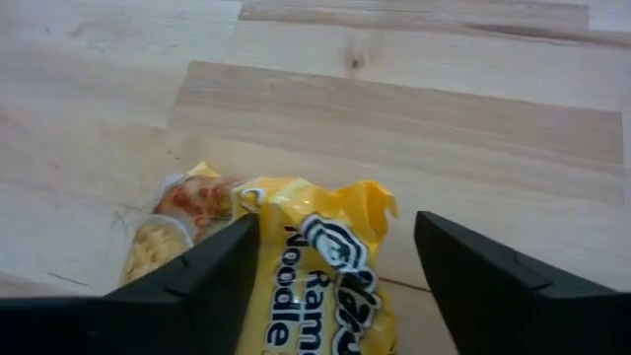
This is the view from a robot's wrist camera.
you need to point at the yellow noodle packet at (318,314) - up or down in your camera picture?
Down.
How far do I shift left or right to line up with the yellow noodle packet at (318,314)?
Left by 0.9 centimetres.
Need depth of the yellow noodle packet at (318,314) from the camera.
8.9 centimetres.
